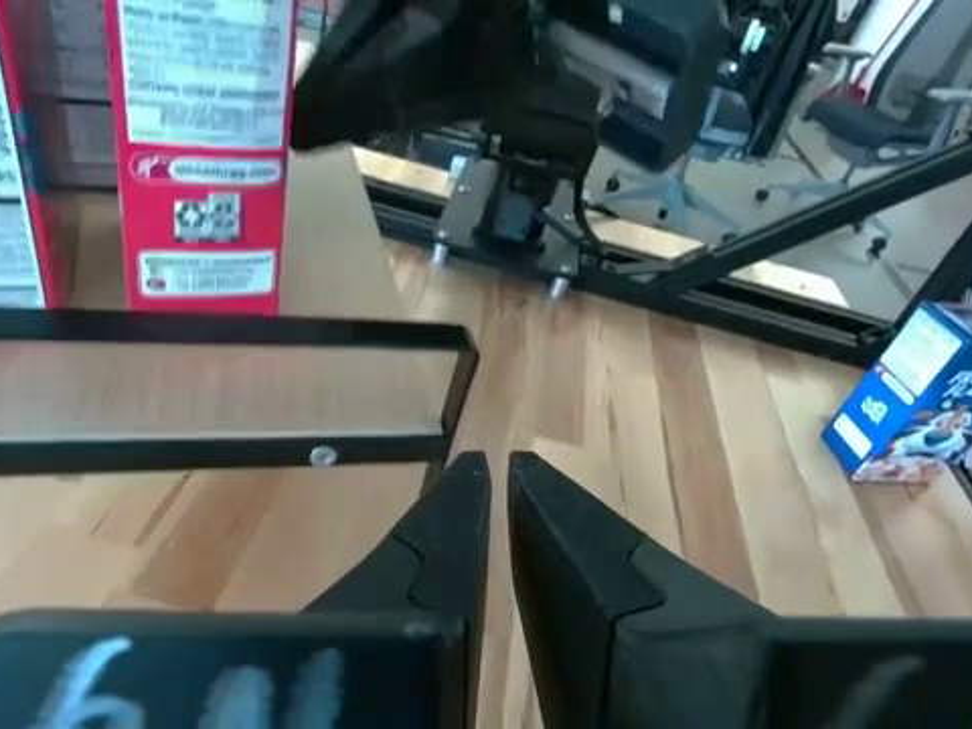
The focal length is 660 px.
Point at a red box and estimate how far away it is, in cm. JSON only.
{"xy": [201, 53], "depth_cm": 15.3}
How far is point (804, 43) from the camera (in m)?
2.346
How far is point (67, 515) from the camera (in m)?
0.306
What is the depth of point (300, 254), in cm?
24.7
